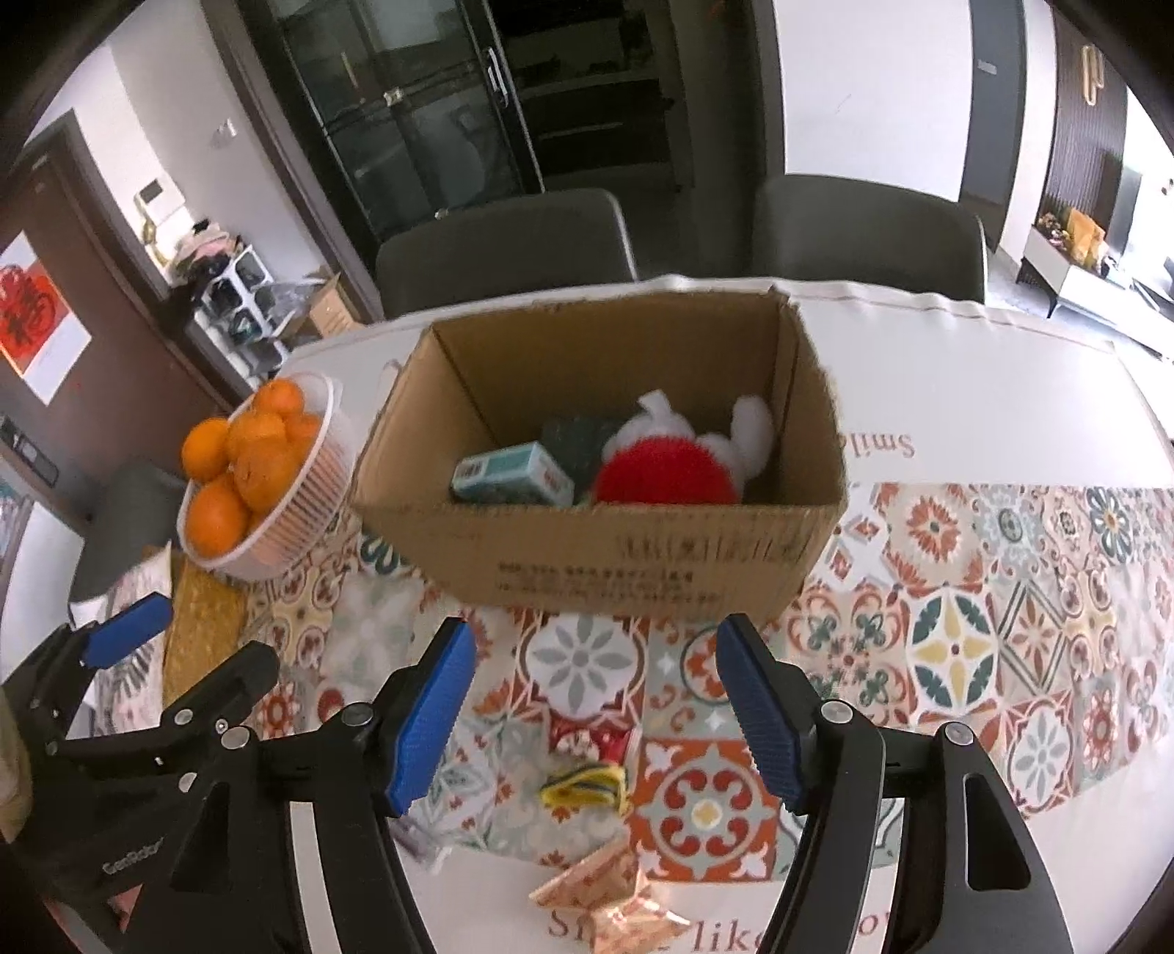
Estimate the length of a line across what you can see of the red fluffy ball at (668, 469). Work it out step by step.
True size ≈ 6.7 cm
Opposite edges: (601, 469), (726, 470)
Size in pixels = sqrt((726 - 601)^2 + (470 - 469)^2) = 125 px
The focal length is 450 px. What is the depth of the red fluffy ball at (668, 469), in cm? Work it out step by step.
Distance = focal length * true size / size in pixels = 450 * 6.7 / 125 = 24.1 cm
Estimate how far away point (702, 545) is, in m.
0.187
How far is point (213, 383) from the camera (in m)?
1.428
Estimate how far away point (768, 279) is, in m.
0.475
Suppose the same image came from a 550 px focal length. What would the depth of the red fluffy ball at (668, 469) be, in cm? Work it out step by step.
Distance = focal length * true size / size in pixels = 550 * 6.7 / 125 = 29.5 cm
